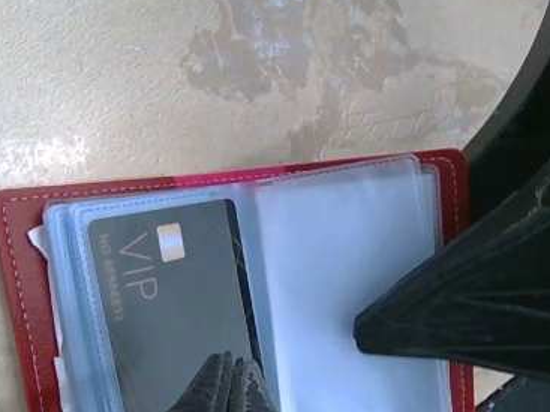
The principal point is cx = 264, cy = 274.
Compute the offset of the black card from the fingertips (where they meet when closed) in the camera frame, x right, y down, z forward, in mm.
(-20, -15, 30)
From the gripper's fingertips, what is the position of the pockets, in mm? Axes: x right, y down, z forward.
(35, -20, 48)
